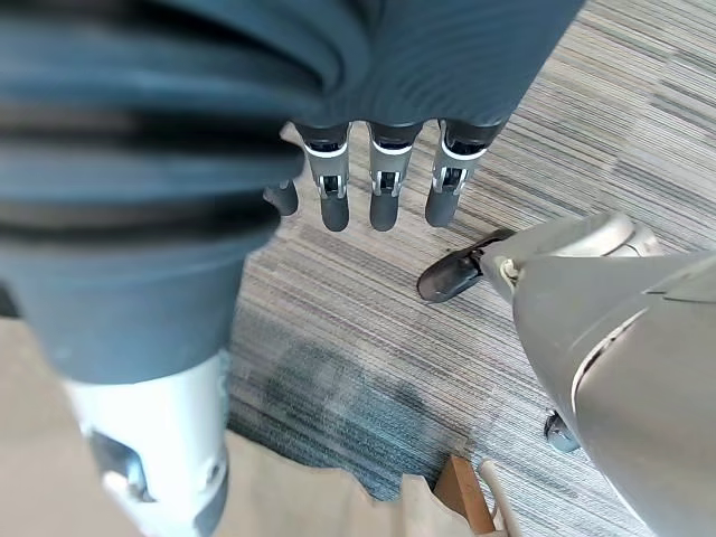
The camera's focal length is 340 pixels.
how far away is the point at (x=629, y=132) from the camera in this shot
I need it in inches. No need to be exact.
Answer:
22 inches
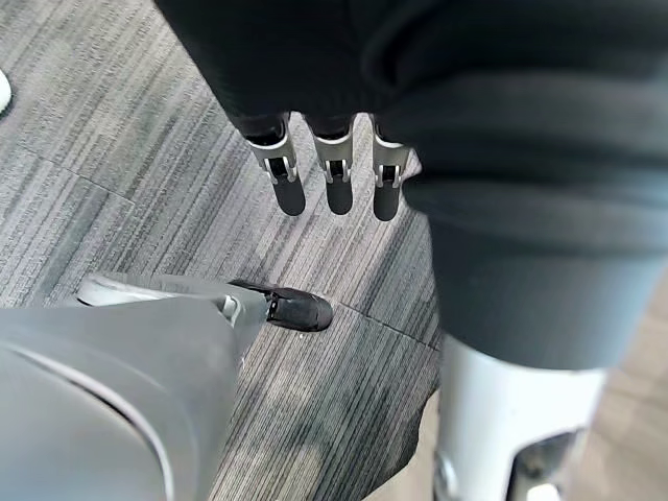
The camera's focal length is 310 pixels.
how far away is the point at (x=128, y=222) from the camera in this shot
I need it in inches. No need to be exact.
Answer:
22 inches
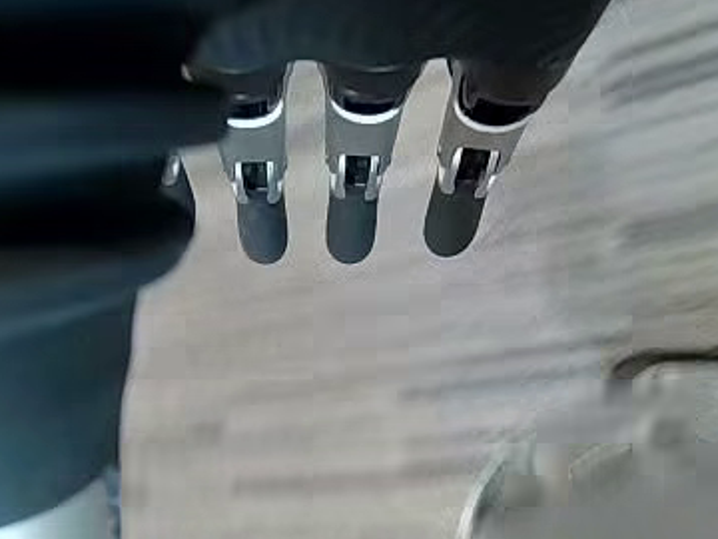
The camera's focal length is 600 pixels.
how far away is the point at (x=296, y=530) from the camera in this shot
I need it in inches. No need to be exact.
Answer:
28 inches
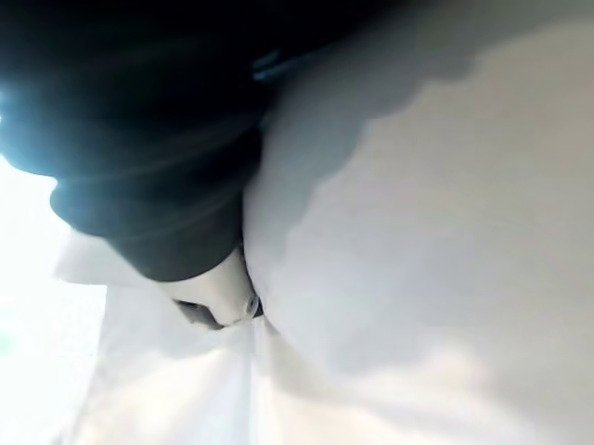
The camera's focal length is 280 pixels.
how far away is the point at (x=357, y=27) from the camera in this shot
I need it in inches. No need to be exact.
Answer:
3 inches
